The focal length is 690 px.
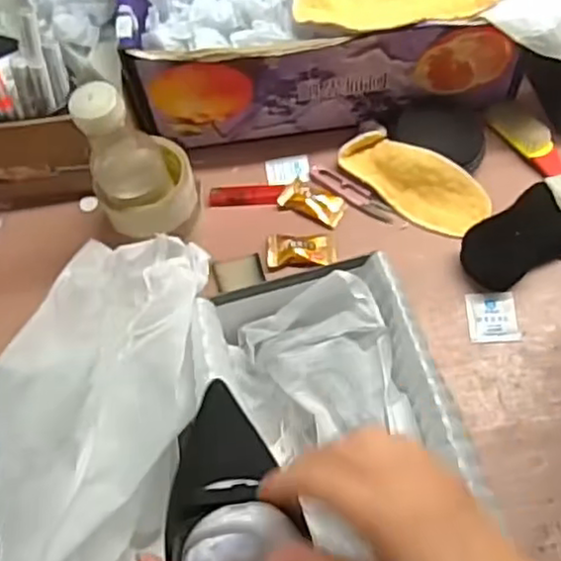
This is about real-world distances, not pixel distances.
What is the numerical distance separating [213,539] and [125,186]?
355mm

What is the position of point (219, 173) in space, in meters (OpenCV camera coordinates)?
(-0.064, -0.114, 0.729)

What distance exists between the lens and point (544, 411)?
1.928 feet

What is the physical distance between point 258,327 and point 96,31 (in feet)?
1.25

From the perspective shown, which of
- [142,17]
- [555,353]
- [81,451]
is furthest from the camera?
[142,17]

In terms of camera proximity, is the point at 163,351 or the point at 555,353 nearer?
the point at 163,351

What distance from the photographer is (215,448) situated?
0.40 metres

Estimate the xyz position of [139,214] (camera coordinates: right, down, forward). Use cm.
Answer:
(-12.3, -6.0, 61.6)

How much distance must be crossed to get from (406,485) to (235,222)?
1.372 feet

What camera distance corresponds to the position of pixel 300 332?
1.803 ft

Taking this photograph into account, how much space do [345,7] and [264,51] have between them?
0.09 m

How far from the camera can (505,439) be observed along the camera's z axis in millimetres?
580

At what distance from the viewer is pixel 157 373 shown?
0.52 metres

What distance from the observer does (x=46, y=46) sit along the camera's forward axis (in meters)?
0.63

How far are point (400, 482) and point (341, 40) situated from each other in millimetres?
429

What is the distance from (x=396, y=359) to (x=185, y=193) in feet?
0.80

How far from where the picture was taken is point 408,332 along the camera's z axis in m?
0.53

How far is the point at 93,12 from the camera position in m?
0.73

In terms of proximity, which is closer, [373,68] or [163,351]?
[163,351]

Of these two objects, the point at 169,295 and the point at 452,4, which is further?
the point at 452,4

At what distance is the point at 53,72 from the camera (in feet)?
2.08

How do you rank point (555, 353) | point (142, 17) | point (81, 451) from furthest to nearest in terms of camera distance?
1. point (142, 17)
2. point (555, 353)
3. point (81, 451)

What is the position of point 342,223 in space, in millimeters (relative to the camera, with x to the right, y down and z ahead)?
(63, -59, 690)
